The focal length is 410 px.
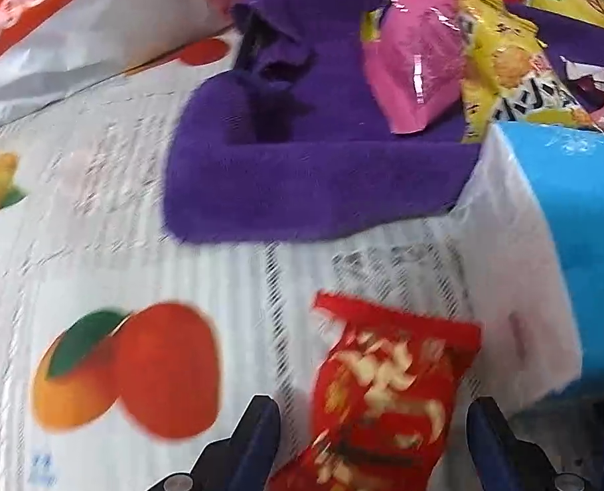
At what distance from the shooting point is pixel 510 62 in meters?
0.13

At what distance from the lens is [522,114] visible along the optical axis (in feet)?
0.46

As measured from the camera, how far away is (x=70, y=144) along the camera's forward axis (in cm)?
22.2

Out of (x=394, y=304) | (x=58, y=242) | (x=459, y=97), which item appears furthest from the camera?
(x=459, y=97)

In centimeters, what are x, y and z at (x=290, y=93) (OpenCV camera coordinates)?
(-0.9, -8.5, 21.8)

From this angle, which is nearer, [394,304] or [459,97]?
[394,304]

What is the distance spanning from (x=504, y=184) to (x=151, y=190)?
15.3 cm

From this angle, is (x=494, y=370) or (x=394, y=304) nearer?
(x=494, y=370)

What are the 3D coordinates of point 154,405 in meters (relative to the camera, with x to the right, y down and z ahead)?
(-0.052, 0.052, 0.125)

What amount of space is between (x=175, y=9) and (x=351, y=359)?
11.06 inches

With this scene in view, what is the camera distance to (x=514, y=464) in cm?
6.6

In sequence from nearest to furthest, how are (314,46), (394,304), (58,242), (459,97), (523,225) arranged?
(523,225)
(394,304)
(58,242)
(459,97)
(314,46)

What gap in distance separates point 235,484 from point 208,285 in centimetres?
9.0

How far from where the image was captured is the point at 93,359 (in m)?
0.14

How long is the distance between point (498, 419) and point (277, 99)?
168mm

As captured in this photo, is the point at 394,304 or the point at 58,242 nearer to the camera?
the point at 394,304

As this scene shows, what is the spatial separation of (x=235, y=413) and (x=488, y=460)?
3.12 inches

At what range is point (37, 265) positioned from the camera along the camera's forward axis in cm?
16.7

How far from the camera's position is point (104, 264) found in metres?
0.16

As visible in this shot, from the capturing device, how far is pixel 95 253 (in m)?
0.17

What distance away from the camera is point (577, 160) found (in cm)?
10.0

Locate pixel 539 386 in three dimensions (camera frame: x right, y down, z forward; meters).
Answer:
(0.061, 0.036, 0.088)

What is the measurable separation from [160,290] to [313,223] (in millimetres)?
65
